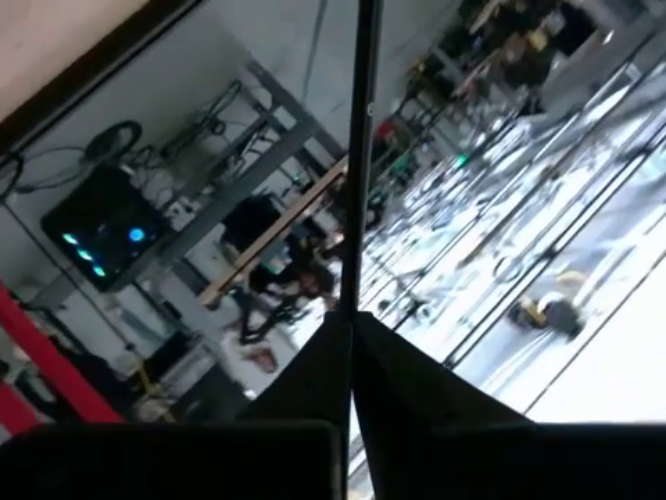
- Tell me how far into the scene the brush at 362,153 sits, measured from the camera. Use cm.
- 10.7 cm
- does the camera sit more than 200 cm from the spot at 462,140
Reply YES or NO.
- YES
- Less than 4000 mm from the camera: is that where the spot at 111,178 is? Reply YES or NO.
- YES
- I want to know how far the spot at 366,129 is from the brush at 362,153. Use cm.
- 0.6 cm
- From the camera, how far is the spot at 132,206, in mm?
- 2526 mm
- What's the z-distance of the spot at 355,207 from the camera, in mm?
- 110 mm
